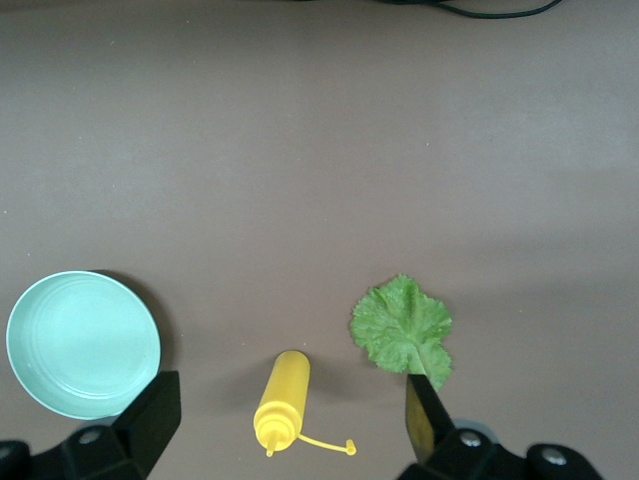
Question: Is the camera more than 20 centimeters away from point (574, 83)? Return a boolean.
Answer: True

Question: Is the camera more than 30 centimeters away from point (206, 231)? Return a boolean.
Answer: True

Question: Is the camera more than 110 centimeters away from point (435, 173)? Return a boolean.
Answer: False

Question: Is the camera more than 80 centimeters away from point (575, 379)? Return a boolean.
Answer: False

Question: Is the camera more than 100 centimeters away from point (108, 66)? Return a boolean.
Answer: False

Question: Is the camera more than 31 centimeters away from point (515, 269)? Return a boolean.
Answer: True

